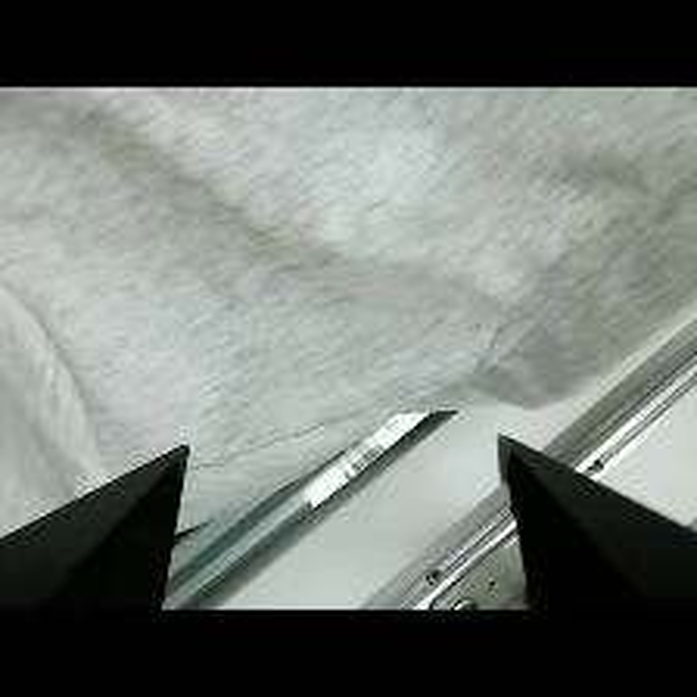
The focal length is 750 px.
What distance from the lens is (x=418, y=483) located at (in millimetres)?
450

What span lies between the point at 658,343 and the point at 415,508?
193mm

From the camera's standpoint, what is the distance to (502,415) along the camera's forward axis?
1.508 feet

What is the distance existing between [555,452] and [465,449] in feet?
0.214

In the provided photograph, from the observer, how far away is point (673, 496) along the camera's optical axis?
1.682 ft

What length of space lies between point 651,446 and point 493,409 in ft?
0.411

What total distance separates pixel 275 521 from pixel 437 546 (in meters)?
0.108

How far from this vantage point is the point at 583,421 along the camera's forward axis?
18.91 inches

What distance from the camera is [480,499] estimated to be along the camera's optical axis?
0.468 m

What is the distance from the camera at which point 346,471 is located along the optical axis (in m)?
0.433

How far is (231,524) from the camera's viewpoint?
41.8cm

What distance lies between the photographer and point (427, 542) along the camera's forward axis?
46.1cm

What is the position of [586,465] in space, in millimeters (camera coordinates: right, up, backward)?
(168, -67, -478)

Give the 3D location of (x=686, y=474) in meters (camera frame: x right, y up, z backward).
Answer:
(0.248, -0.079, -0.513)

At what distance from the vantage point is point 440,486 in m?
0.456

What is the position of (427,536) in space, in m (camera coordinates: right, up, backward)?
(0.063, -0.109, -0.460)

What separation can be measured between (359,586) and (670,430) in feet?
0.766

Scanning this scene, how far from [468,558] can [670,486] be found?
0.526 ft
